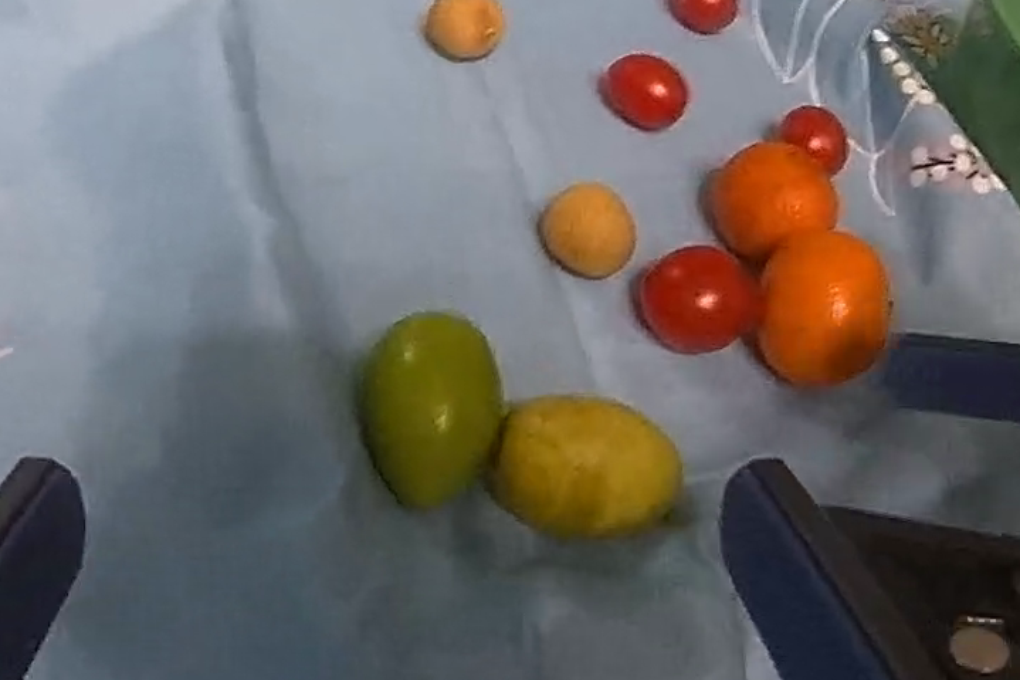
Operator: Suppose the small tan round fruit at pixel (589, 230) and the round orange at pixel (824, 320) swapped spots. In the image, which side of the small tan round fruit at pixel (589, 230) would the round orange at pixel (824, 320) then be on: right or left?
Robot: left
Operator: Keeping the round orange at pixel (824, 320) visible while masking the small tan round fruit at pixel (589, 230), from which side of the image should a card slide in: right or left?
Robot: left
